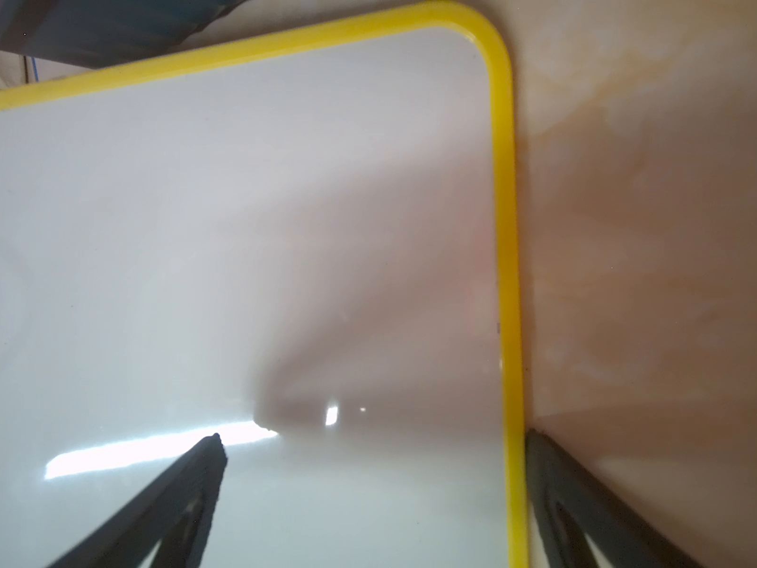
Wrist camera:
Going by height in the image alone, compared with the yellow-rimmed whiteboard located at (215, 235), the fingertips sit lower.
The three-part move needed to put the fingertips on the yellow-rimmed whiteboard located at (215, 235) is 4.8 cm left, 5.5 cm up and 3.1 cm forward.
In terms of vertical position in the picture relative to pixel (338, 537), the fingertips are further up.
